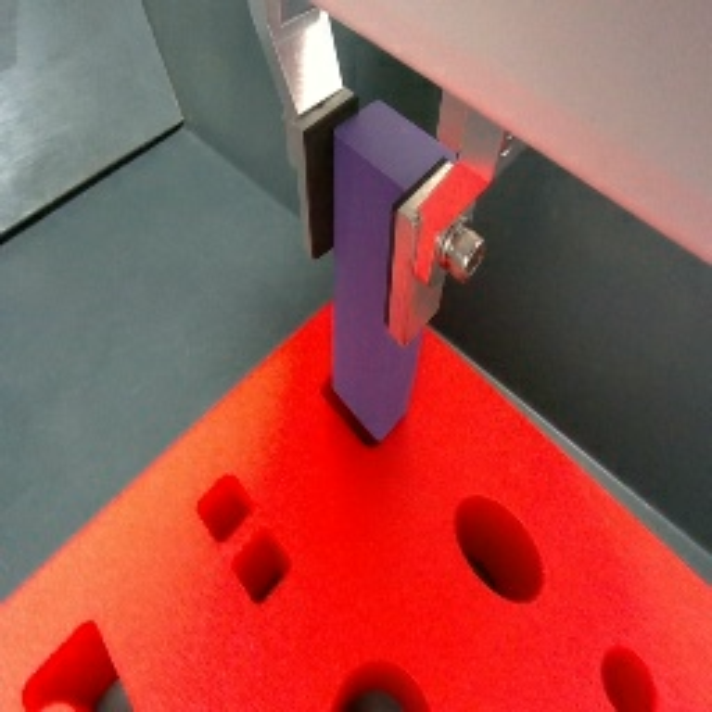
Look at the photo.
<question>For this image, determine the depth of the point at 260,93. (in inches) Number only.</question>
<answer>12.9</answer>
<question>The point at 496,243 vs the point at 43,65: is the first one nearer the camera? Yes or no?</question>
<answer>yes</answer>
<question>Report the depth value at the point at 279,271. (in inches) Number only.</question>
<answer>12.5</answer>
